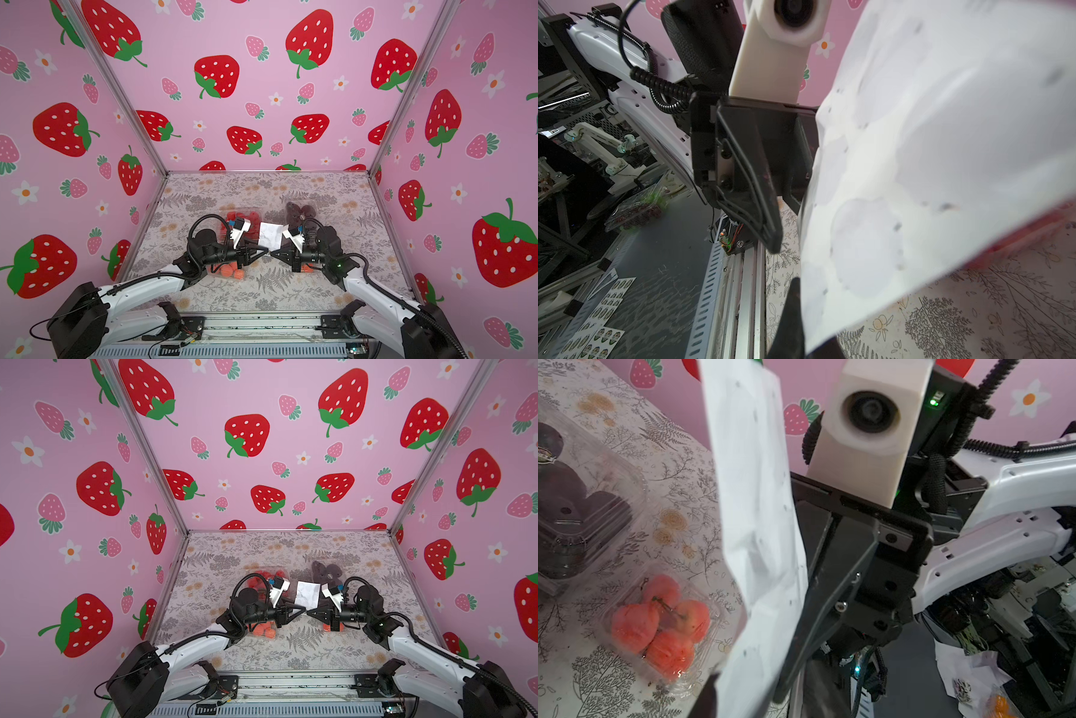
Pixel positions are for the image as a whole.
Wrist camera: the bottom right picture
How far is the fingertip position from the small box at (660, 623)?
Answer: That's about 21.4 centimeters.
